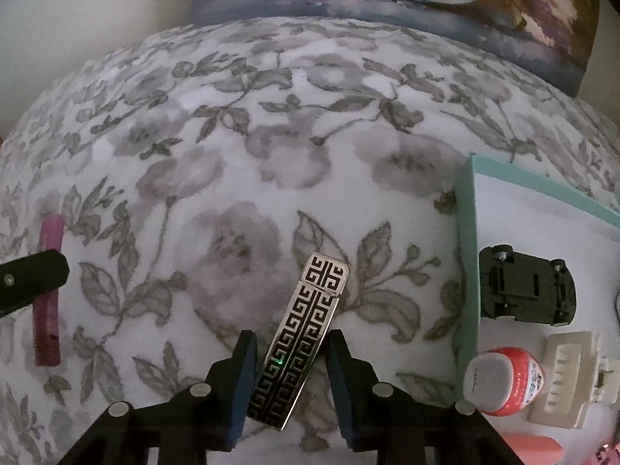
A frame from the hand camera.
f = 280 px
Input: Would turning the camera to the right make the black toy car drift toward the edge of the frame?
A) no B) yes
Output: A
Input: Sweeping your eyes right to left across the picture, which one do you see second, the black toy car or the patterned lighter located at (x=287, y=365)?
A) the black toy car B) the patterned lighter
Output: B
Input: Rotate this image 180 degrees: would the black toy car then appear higher than the patterned lighter?
A) no B) yes
Output: A
Input: Reading the photo as a north-up map, which of the black toy car or the patterned lighter would you reach first when walking in from its southern edge?
A) the black toy car B) the patterned lighter
Output: B
